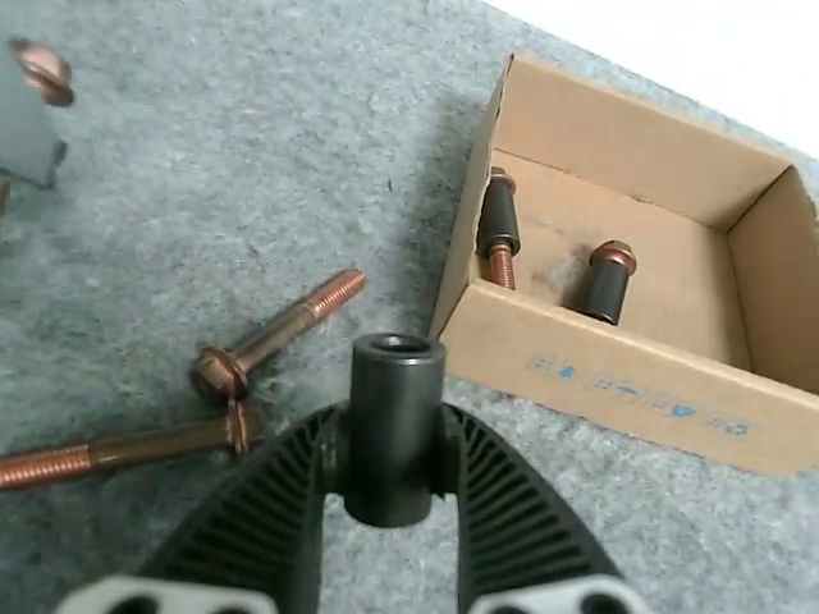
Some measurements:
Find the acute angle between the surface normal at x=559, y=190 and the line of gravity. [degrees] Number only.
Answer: 0
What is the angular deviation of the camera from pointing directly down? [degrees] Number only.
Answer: 39
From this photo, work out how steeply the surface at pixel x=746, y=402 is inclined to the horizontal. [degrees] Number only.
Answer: 90
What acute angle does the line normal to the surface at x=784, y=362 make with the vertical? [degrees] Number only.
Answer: 89
